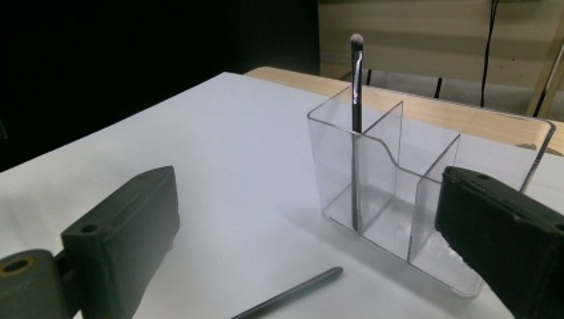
From the camera, how far is pixel (x=262, y=117)? In millimetres, please. Reply in plain English.
=> Pixel (x=262, y=117) appears at a camera distance of 431 millimeters.
Looking at this photo, what's the depth of pixel (x=390, y=294)? In millimetres, please. Reply in plain English.
=> In camera coordinates, pixel (x=390, y=294) has a depth of 194 millimeters.
From where this photo was taken, how far away is pixel (x=289, y=28)? In millimetres, please. Reply in plain English.
=> The camera sees pixel (x=289, y=28) at a depth of 1182 millimeters.
Does pixel (x=139, y=181) lie beyond 44 millimeters of the camera? Write 1 for yes and 0 for no.
=> 1
Please determine how far apart pixel (x=390, y=294) and pixel (x=562, y=202) are. In millimetres, please. Reply in plain English.
=> distance from pixel (x=390, y=294) to pixel (x=562, y=202) is roughly 160 millimeters
What is the distance between pixel (x=139, y=181) and pixel (x=456, y=279), measured point to point? In millimetres, please. Reply in plain English.
=> Pixel (x=139, y=181) and pixel (x=456, y=279) are 196 millimeters apart.
For pixel (x=456, y=279) and pixel (x=562, y=202), which is farther from the camera? Reply in plain English.
=> Seen from the camera, of pixel (x=456, y=279) and pixel (x=562, y=202) the further one is pixel (x=562, y=202).
